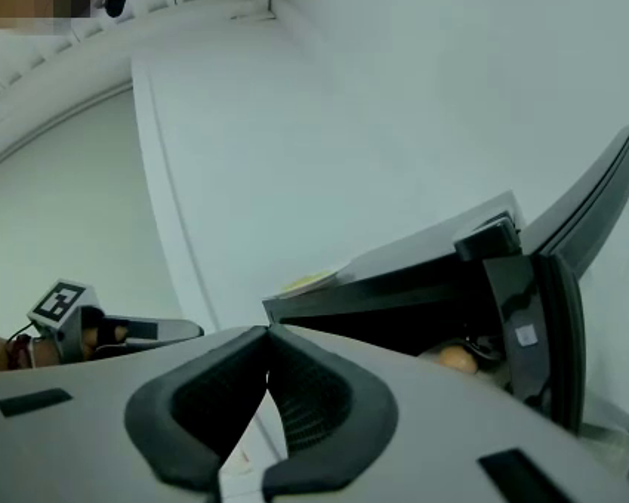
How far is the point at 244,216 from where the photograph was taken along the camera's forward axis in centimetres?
84.5

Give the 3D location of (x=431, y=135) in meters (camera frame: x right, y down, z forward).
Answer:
(0.469, -0.430, 0.766)

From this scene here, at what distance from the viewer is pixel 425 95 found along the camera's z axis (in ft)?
2.270

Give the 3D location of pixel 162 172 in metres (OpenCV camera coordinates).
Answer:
(-0.655, -0.333, 0.784)

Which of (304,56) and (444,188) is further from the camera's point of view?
(304,56)

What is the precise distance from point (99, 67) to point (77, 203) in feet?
3.242

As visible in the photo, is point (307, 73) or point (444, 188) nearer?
point (444, 188)

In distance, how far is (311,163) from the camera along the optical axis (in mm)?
935

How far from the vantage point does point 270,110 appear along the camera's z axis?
0.950 metres

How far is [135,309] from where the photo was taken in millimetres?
773

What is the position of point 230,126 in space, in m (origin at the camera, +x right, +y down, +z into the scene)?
(-0.387, -0.589, 0.897)

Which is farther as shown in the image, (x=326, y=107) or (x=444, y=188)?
(x=326, y=107)

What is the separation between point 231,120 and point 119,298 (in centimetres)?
98.9

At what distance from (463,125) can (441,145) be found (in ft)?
0.406

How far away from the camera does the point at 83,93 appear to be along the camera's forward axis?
0.776m

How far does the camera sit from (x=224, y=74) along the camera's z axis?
943 millimetres

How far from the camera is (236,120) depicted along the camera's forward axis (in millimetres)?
908

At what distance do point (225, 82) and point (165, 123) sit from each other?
411mm

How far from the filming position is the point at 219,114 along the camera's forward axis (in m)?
0.897

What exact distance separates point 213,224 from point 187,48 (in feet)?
4.193

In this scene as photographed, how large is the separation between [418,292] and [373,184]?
85.5 centimetres
